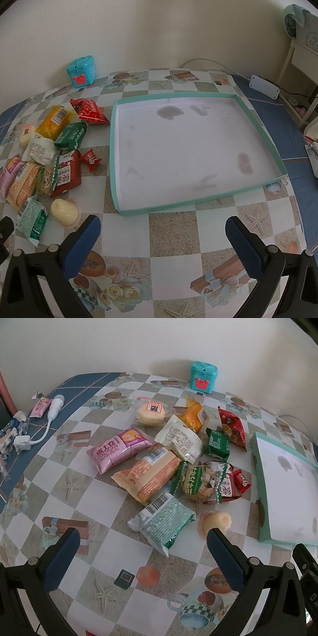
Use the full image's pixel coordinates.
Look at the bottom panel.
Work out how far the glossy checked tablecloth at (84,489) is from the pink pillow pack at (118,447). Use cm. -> 8.8 cm
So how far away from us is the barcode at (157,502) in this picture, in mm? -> 192 mm
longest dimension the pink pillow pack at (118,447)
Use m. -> 0.100 m
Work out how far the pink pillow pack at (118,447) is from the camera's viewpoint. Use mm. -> 226 mm
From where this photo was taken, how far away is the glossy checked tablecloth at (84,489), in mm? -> 236 mm
